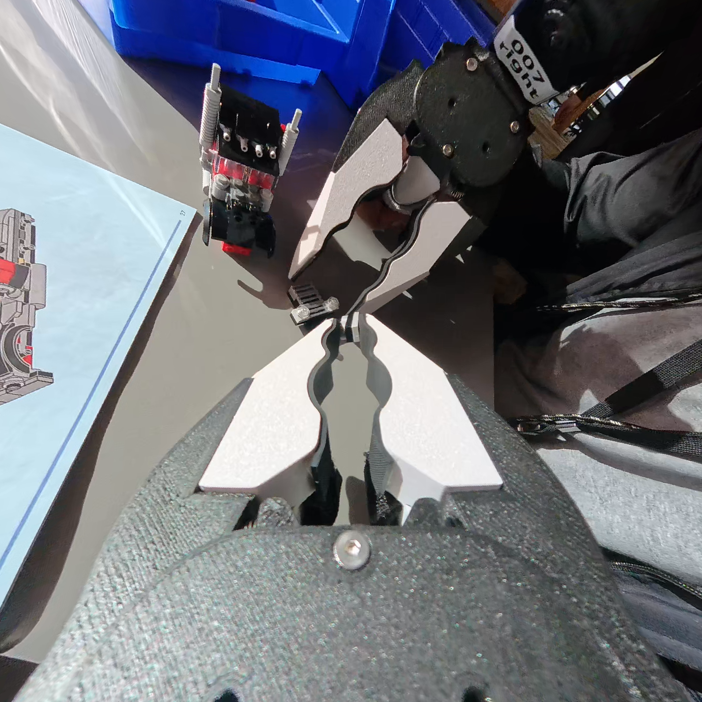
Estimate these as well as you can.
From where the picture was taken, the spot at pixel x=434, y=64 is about 15.6 cm away.
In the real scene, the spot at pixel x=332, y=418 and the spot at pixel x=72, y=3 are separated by 32.8 cm, point to point.
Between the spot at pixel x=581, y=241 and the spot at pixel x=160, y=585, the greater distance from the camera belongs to the spot at pixel x=581, y=241.
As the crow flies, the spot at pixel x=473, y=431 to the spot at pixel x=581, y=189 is 36.4 cm.
